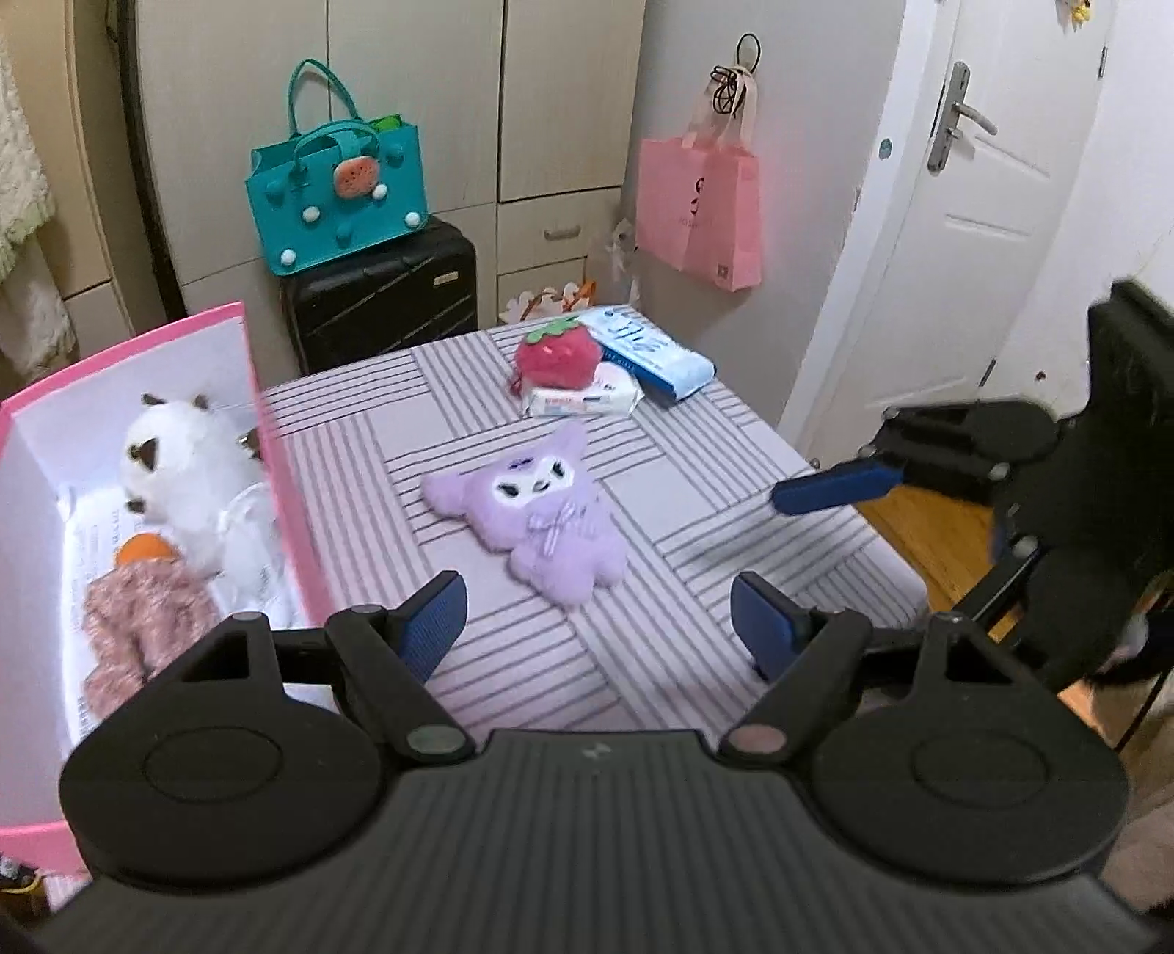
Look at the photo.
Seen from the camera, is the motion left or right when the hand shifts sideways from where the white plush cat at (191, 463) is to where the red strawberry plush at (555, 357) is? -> right
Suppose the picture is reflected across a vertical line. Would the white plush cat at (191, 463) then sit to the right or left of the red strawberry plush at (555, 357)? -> right
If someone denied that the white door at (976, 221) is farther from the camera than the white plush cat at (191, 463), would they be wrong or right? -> wrong
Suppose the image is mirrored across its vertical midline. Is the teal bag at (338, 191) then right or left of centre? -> right
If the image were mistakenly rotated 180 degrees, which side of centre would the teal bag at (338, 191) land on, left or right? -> right
